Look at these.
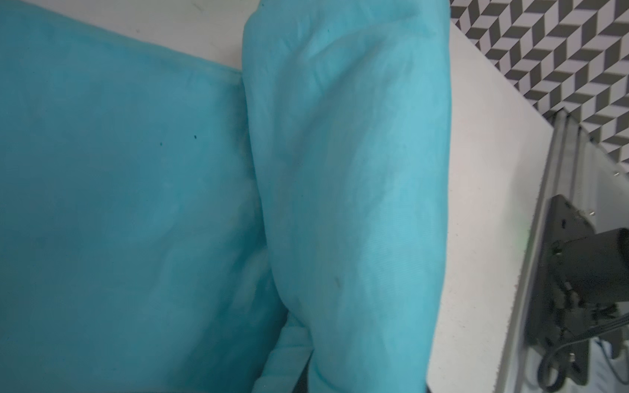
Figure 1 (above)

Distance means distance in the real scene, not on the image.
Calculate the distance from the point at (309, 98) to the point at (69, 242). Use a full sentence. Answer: The distance separating the point at (309, 98) and the point at (69, 242) is roughly 14 cm.
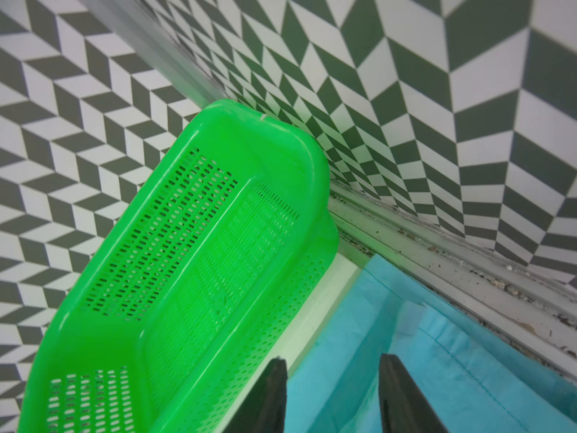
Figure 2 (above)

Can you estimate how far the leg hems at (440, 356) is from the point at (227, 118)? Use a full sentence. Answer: The vector from the point at (227, 118) to the leg hems at (440, 356) has a length of 29 cm.
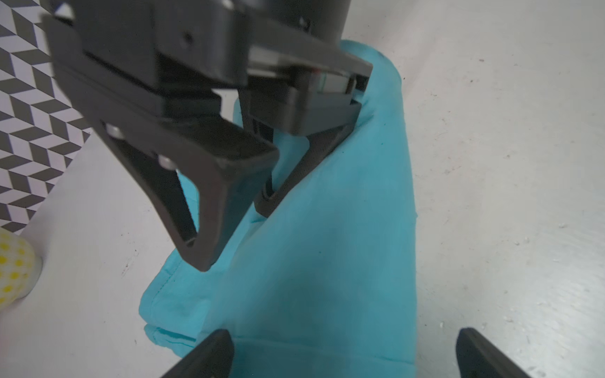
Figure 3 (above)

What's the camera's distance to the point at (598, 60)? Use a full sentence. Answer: The depth of the point at (598, 60) is 14 cm.
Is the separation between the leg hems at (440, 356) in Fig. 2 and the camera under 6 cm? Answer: No
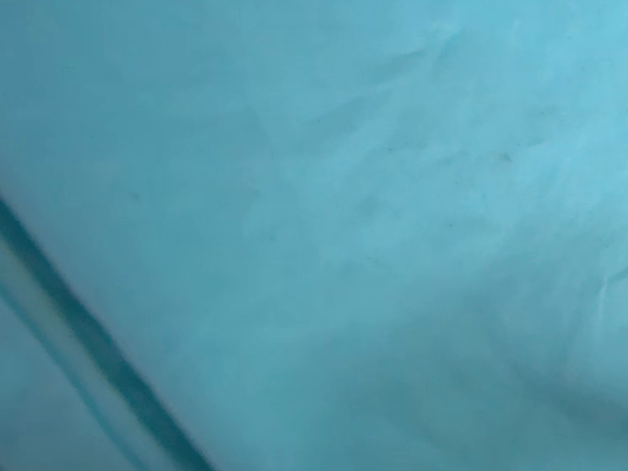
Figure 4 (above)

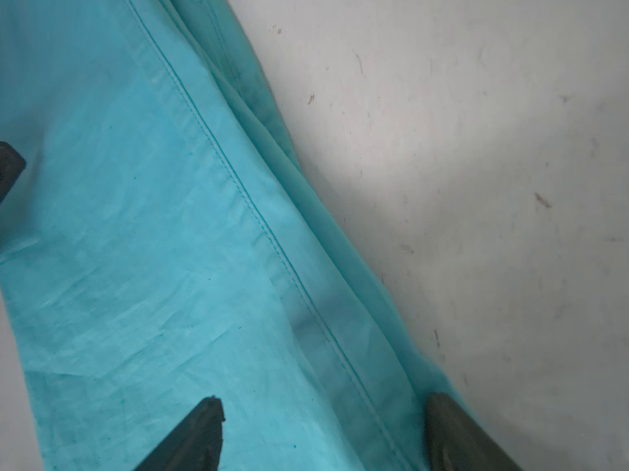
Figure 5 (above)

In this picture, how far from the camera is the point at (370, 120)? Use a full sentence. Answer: The point at (370, 120) appears at a camera distance of 11 cm.
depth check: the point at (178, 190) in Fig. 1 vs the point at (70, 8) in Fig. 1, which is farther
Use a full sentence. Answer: Of the point at (178, 190) in Fig. 1 and the point at (70, 8) in Fig. 1, the more remote from the camera is the point at (70, 8) in Fig. 1.
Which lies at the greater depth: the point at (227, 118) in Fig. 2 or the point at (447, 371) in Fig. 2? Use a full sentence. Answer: Between the point at (227, 118) in Fig. 2 and the point at (447, 371) in Fig. 2, the object deeper in the scene is the point at (227, 118) in Fig. 2.
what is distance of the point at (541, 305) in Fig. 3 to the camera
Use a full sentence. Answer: The depth of the point at (541, 305) in Fig. 3 is 11 cm.
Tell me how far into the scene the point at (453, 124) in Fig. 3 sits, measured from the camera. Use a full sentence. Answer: The camera sees the point at (453, 124) in Fig. 3 at a depth of 17 cm.
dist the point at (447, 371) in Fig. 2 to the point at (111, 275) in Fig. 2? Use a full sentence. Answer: The straight-line distance between the point at (447, 371) in Fig. 2 and the point at (111, 275) in Fig. 2 is 37 cm.
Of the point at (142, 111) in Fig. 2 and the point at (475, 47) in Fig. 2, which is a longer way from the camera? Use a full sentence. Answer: Given the point at (142, 111) in Fig. 2 and the point at (475, 47) in Fig. 2, the farther one from the lens is the point at (142, 111) in Fig. 2.
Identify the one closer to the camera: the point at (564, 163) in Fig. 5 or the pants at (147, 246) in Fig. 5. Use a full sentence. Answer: The point at (564, 163) in Fig. 5 and the pants at (147, 246) in Fig. 5 differ in depth, and the closer of them is the point at (564, 163) in Fig. 5.
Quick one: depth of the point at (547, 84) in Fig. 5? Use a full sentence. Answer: The estimated depth of the point at (547, 84) in Fig. 5 from the camera is 9 cm.
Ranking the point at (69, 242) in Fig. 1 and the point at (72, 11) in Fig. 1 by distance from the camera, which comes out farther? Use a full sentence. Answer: Comparing how far the point at (69, 242) in Fig. 1 and the point at (72, 11) in Fig. 1 are from the camera, the farther is the point at (72, 11) in Fig. 1.
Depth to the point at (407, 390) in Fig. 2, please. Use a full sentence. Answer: The point at (407, 390) in Fig. 2 appears at a camera distance of 7 cm.
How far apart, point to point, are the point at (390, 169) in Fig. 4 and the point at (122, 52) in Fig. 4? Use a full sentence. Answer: distance from the point at (390, 169) in Fig. 4 to the point at (122, 52) in Fig. 4 is roughly 4 cm
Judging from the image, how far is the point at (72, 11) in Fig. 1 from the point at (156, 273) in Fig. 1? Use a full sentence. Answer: The vector from the point at (72, 11) in Fig. 1 to the point at (156, 273) in Fig. 1 has a length of 20 cm.
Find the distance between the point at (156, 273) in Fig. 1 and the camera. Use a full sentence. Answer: Relative to the camera, the point at (156, 273) in Fig. 1 sits at a depth of 14 cm.
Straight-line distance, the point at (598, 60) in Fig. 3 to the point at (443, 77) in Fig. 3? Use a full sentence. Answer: The distance from the point at (598, 60) in Fig. 3 to the point at (443, 77) in Fig. 3 is 9 cm.
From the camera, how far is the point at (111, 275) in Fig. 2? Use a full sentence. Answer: The camera sees the point at (111, 275) in Fig. 2 at a depth of 32 cm.
